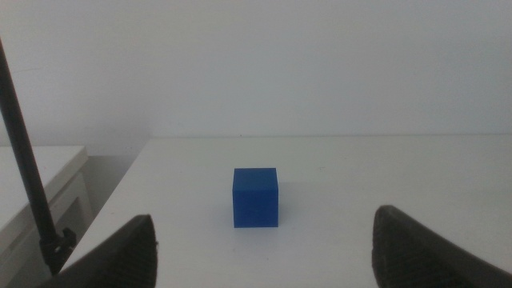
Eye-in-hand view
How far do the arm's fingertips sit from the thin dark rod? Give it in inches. 17.2 in
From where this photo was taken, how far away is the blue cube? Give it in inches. 16.5 in
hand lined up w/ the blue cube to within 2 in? No
